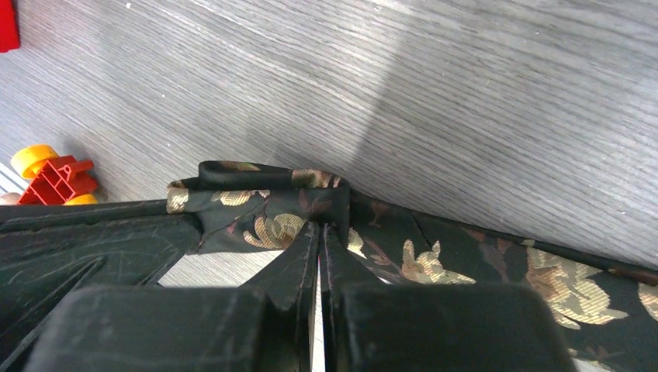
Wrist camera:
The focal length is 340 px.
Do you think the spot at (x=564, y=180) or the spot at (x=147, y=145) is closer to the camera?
the spot at (x=564, y=180)

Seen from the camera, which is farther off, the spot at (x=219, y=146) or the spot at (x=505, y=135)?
the spot at (x=219, y=146)

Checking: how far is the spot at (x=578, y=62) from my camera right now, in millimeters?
95 mm

